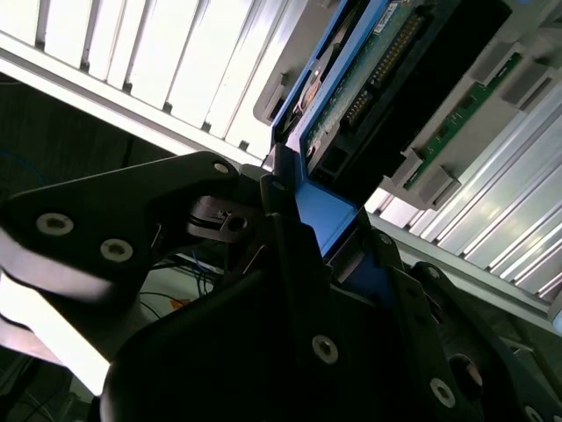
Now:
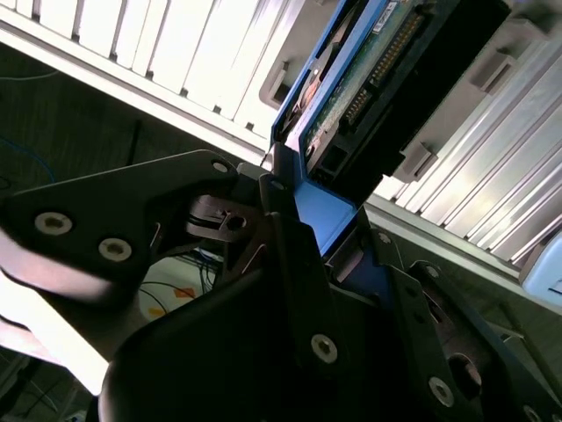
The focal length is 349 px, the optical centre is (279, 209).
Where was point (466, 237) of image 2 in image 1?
[488, 268]
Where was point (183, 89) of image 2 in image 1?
[166, 103]
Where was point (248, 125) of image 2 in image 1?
[242, 144]
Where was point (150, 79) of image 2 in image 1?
[128, 92]
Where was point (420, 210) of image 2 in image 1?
[436, 239]
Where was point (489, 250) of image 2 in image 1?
[514, 282]
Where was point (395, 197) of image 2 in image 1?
[409, 224]
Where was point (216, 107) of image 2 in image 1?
[205, 124]
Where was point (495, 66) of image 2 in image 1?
[533, 80]
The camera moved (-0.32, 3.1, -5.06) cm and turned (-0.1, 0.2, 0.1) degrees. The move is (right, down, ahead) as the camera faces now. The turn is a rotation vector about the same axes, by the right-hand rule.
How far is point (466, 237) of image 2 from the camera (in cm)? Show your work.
Same point in image 1: (488, 268)
Lens distortion: small
With the camera's turn undone = (488, 268) rotated by (0.1, -0.2, -0.1) degrees = (486, 267)
Shift in y = 267 − 237 = 30 px
Pixels from centre = 267 − 209 = 58 px
Depth = (focal length × move down − pixels from centre × move ahead) ÷ shift = (349 × 3.1 − 58 × (-5.06)) ÷ 30 = (1081.9 − (-293.48)) ÷ 30 = 1375.38 ÷ 30 = 45.8 cm
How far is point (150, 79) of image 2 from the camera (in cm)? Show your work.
Same point in image 1: (128, 92)
Lens distortion: small
With the camera's turn undone = (128, 92) rotated by (0.1, -0.2, -0.1) degrees = (126, 91)
Shift in x = 126 − 150 = -24 px
Pixels from centre = 126 − 279 = -153 px
Depth = (focal length × move right − pixels from centre × move ahead) ÷ shift = (349 × (-0.32) − (-153) × (-5.06)) ÷ (-24) = (-111.68 − 774.18) ÷ (-24) = -885.86 ÷ (-24) = 36.9 cm
